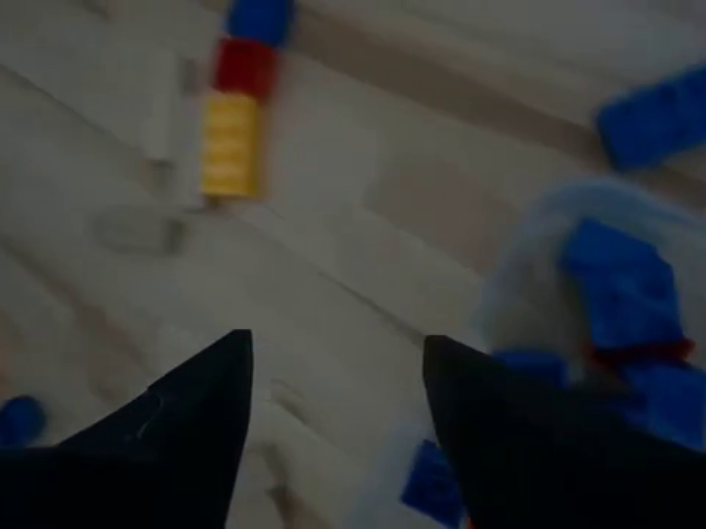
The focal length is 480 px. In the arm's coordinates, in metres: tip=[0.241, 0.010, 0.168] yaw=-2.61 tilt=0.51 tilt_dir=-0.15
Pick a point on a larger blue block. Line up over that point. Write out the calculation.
Larger blue block: at (700, 105)
Spot straight below the gripper: (443, 287)
Gap right in the picture ~ 0.113 m
Gap up in the picture ~ 0.088 m
Picture right, in the arm's axes = (cos(yaw), sin(yaw)) = (cos(-2.61), sin(-2.61)) = (-0.862, -0.507)
Picture up, in the arm's axes = (-sin(yaw), cos(yaw)) = (0.507, -0.862)
Move = gap right * picture right + gap up * picture up = 0.113 * (-0.862, -0.507) + 0.088 * (0.507, -0.862) = (-0.053, -0.133) m
Target = tip + move = (0.241, 0.010) + (-0.053, -0.133) = (0.188, -0.123) m
Distance to move = sqrt((-0.053)**2 + (-0.133)**2) = 0.143 m
Lined up to begin with (within 0.02 m)? 0.143 >= 0.02, so no
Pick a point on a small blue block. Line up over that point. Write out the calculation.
Small blue block: at (433, 492)
Spot straight below the gripper: (443, 287)
Gap right in the picture ~ 0.000 m
Gap up in the picture ~ -0.109 m
Picture right, in the arm's axes = (cos(yaw), sin(yaw)) = (cos(-2.61), sin(-2.61)) = (-0.862, -0.507)
Picture up, in the arm's axes = (-sin(yaw), cos(yaw)) = (0.507, -0.862)
Move = gap right * picture right + gap up * picture up = 0.000 * (-0.862, -0.507) + (-0.109) * (0.507, -0.862) = (-0.055, 0.094) m
Target = tip + move = (0.241, 0.010) + (-0.055, 0.094) = (0.186, 0.104) m
Distance to move = sqrt((-0.055)**2 + 0.094**2) = 0.109 m
Lined up to begin with (within 0.02 m)? 0.109 >= 0.02, so no
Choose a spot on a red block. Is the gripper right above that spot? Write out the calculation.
Red block: at (246, 65)
Spot straight below the gripper: (443, 287)
Gap right in the picture ~ -0.117 m
Gap up in the picture ~ 0.136 m
Picture right, in the arm's axes = (cos(yaw), sin(yaw)) = (cos(-2.61), sin(-2.61)) = (-0.862, -0.507)
Picture up, in the arm's axes = (-sin(yaw), cos(yaw)) = (0.507, -0.862)
Move = gap right * picture right + gap up * picture up = -0.117 * (-0.862, -0.507) + 0.136 * (0.507, -0.862) = (0.170, -0.058) m
Target = tip + move = (0.241, 0.010) + (0.170, -0.058) = (0.411, -0.048) m
Distance to move = sqrt(0.170**2 + (-0.058)**2) = 0.180 m
Lined up (within 0.02 m)? 0.180 >= 0.02, so no
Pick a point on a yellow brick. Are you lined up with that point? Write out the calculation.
Yellow brick: at (233, 127)
Spot straight below the gripper: (443, 287)
Gap right in the picture ~ -0.128 m
Gap up in the picture ~ 0.100 m
Picture right, in the arm's axes = (cos(yaw), sin(yaw)) = (cos(-2.61), sin(-2.61)) = (-0.862, -0.507)
Picture up, in the arm's axes = (-sin(yaw), cos(yaw)) = (0.507, -0.862)
Move = gap right * picture right + gap up * picture up = -0.128 * (-0.862, -0.507) + 0.100 * (0.507, -0.862) = (0.161, -0.021) m
Target = tip + move = (0.241, 0.010) + (0.161, -0.021) = (0.402, -0.011) m
Distance to move = sqrt(0.161**2 + (-0.021)**2) = 0.162 m
Lined up (within 0.02 m)? 0.162 >= 0.02, so no
